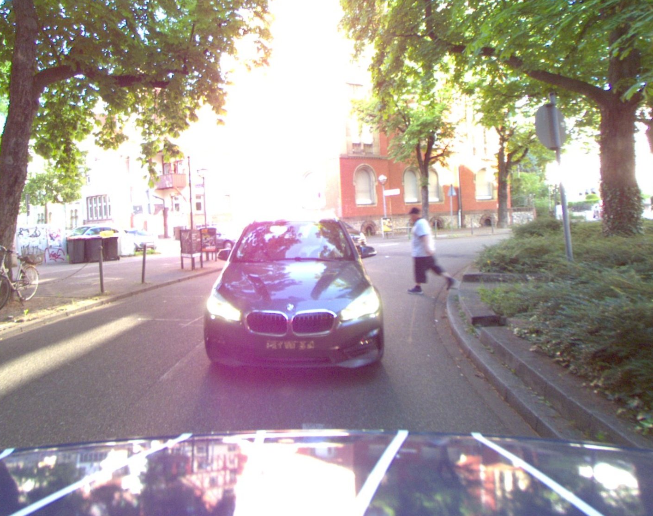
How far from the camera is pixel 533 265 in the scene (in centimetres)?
903

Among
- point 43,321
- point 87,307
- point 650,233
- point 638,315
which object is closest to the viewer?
point 638,315

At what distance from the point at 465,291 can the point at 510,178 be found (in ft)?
94.1

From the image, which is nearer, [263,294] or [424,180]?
[263,294]

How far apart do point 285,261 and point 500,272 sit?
520cm

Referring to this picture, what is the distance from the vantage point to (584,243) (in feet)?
36.3

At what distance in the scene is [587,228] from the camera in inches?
552

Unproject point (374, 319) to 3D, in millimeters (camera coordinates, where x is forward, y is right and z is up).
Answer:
(4226, 415, -579)

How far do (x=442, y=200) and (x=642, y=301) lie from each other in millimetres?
29783

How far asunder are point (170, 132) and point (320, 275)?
9110mm

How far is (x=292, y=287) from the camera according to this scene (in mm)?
4365

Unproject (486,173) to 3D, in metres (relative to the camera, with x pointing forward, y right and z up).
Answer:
(33.80, 11.81, 6.52)

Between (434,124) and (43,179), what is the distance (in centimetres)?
2657

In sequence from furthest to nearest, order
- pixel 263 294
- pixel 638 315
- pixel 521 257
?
1. pixel 521 257
2. pixel 263 294
3. pixel 638 315

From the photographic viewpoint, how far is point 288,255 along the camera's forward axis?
6959 millimetres

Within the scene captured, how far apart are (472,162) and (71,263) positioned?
92.5 ft

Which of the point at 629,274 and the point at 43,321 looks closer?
the point at 629,274

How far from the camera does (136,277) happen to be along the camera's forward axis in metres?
11.8

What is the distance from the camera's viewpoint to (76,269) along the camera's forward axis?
46.2 feet

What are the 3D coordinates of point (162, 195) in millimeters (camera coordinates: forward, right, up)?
(40806, -17021, 6409)

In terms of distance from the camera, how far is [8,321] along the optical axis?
658cm

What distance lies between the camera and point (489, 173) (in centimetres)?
3390
